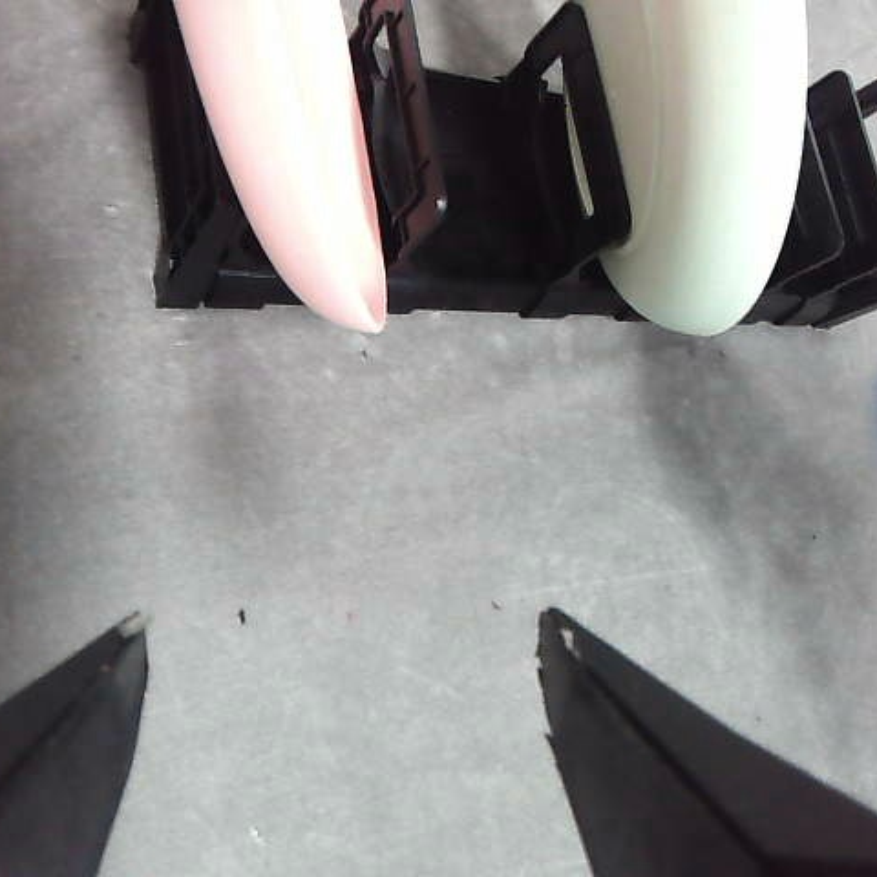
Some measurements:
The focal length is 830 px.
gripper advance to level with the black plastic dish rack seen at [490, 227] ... 29 centimeters
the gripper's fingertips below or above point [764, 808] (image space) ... above
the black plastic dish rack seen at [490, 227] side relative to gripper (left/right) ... right
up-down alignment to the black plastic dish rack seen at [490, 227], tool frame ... 3 centimeters up
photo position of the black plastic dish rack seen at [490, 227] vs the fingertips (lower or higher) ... higher
